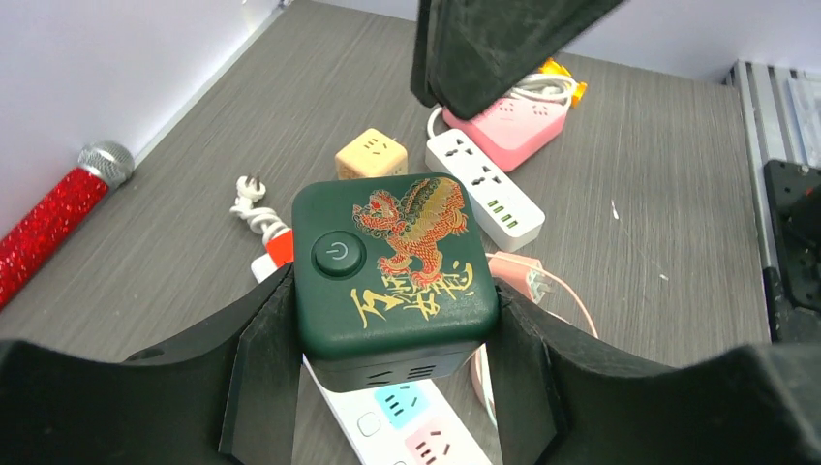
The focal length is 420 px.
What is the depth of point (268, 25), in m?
0.672
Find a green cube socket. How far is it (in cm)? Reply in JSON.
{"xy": [397, 305], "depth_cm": 11.2}
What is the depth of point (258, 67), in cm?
60.8
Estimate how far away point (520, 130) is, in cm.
48.1
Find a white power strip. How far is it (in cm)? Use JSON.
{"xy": [508, 213], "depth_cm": 43.2}
